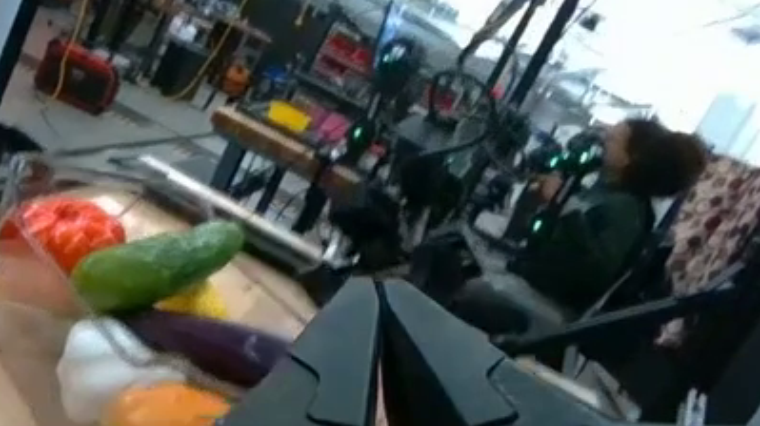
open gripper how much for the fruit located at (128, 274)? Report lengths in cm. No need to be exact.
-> 4 centimetres
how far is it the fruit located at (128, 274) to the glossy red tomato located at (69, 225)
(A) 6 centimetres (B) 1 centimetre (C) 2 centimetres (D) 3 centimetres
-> A
